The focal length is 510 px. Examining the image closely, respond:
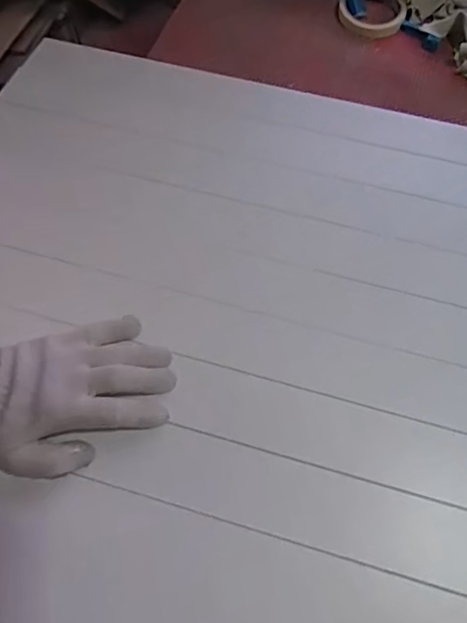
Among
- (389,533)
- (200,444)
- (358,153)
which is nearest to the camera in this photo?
(389,533)

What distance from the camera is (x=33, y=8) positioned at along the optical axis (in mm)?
1171

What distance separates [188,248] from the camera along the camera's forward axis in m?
0.527

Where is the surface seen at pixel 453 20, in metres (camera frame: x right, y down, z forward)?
(0.285, -0.378, 0.601)

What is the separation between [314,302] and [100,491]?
0.245m

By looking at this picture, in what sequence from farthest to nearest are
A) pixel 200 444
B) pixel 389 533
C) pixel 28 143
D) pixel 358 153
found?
pixel 28 143, pixel 358 153, pixel 200 444, pixel 389 533

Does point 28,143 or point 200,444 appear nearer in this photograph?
point 200,444

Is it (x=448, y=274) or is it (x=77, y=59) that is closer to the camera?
(x=448, y=274)

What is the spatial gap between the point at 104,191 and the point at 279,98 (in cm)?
22.7

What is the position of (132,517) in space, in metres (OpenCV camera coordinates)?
(-0.077, 0.159, 0.428)

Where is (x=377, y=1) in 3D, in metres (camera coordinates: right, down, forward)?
(0.204, -0.440, 0.664)

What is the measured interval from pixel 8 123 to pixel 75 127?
76 millimetres

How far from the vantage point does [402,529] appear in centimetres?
40.8

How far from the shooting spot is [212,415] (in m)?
0.457

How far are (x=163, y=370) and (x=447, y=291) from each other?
27.6 centimetres

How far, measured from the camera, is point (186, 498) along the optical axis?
43.4 cm

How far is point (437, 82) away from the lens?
62.7cm

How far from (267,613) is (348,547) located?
77mm

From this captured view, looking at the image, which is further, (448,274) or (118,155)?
(118,155)

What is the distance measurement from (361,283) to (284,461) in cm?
18.2

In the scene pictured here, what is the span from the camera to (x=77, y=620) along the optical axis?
40.8 centimetres

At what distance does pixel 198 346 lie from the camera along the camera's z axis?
485 mm

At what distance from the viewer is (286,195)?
525mm
